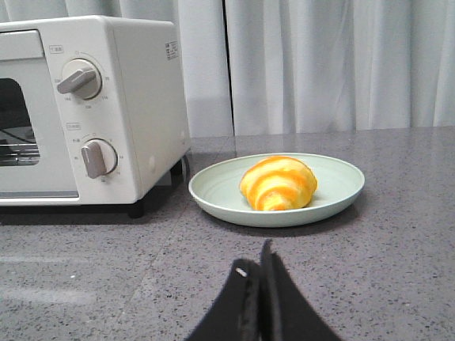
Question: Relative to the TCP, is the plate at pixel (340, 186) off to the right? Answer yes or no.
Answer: Yes

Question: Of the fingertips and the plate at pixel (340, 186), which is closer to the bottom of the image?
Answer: The fingertips

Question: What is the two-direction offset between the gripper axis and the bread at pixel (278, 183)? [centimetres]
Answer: Right by 2.2 centimeters, then down by 6.8 centimeters

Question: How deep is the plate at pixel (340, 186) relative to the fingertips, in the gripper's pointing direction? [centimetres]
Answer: 32.7 centimeters

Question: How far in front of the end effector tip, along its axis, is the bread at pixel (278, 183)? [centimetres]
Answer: 26.6 centimeters

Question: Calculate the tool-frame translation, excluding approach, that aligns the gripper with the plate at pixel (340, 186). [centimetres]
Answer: Right by 9.9 centimeters, then down by 9.5 centimeters

